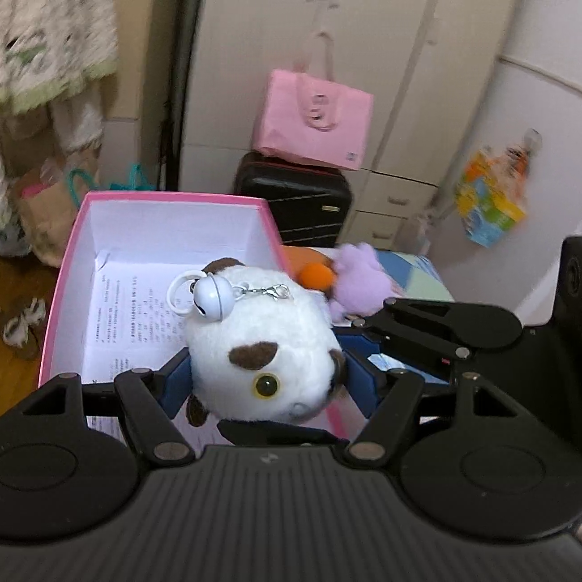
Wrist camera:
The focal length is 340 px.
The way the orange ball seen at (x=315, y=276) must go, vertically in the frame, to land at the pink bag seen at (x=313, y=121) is up.
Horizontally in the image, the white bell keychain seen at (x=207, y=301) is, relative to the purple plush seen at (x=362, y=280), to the left.
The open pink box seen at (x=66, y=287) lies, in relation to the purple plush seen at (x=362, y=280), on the left side of it in the image.
